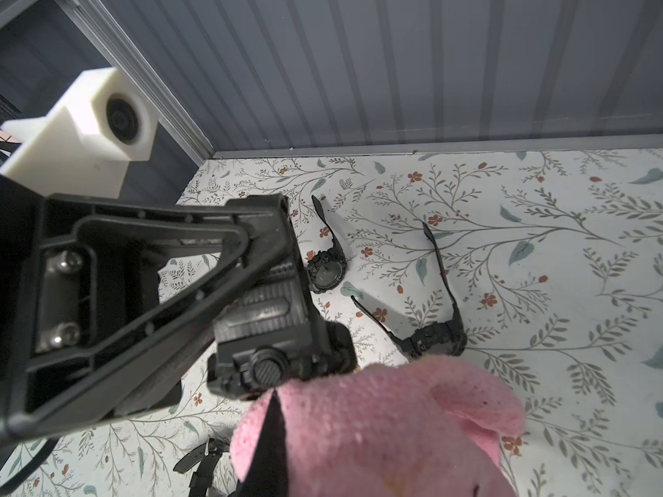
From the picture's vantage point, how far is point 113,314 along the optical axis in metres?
0.080

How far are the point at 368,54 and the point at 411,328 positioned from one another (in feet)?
1.116

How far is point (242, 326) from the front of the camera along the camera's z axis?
8.5 centimetres

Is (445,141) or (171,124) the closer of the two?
(445,141)

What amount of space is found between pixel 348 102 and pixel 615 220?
35.2cm

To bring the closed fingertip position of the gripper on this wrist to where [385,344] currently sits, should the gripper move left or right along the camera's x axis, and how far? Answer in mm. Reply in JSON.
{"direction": "right", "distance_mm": 68}

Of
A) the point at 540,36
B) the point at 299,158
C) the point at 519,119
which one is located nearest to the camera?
the point at 540,36

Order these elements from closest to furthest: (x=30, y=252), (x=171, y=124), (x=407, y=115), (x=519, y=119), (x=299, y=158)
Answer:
(x=30, y=252) → (x=519, y=119) → (x=407, y=115) → (x=299, y=158) → (x=171, y=124)

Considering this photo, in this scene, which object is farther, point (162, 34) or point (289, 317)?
point (162, 34)

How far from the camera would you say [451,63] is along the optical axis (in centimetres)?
36.8

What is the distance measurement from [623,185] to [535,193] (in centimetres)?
6.9

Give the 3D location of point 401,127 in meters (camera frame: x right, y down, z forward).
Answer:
(0.109, -0.183, 0.468)

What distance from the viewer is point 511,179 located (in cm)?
36.8

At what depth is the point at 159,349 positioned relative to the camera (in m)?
0.074

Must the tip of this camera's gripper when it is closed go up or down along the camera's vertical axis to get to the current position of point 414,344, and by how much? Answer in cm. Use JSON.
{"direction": "down", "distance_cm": 3.1}

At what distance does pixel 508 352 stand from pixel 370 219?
209 millimetres

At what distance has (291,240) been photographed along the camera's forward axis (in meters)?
0.090

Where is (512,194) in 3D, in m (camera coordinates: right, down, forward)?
(0.210, -0.060, 0.358)

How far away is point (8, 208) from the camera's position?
0.070 m

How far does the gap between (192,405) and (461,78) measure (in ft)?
1.723

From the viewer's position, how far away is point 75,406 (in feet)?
0.212

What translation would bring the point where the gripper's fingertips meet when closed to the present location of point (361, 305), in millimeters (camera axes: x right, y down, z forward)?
(42, 10, 225)

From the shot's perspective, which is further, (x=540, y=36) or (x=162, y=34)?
(x=162, y=34)

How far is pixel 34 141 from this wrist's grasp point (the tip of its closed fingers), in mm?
139

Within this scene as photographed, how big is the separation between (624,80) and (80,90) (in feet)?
1.601

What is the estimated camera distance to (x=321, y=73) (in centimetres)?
43.5

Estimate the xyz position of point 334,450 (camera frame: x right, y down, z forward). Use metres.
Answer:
(0.000, 0.044, 0.067)
